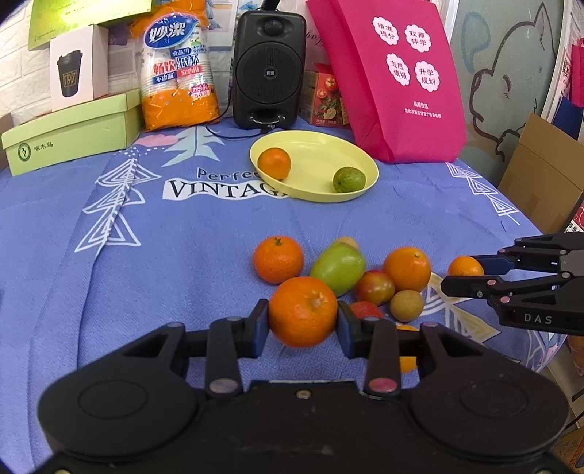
Depth check: which is nearer the camera, the green fruit near column 349, row 179 or the brown fruit near column 406, row 305? the brown fruit
What distance separates the black speaker near column 269, row 69 from the camera? (Unit: mm) 398 mm
From the viewpoint of this shot, is the pink bag near column 398, row 80 under 200 mm away? no
Please tell me the depth of the yellow plate near column 314, row 199 as seen from the camera. (Unit: mm) 314 mm
Tell me the distance from the viewpoint to the red fruit near column 375, row 287. (Unit: mm) 195 mm
Tell me whether the tangerine near column 278, row 260 is closer to the camera than the spot at column 296, row 23. yes
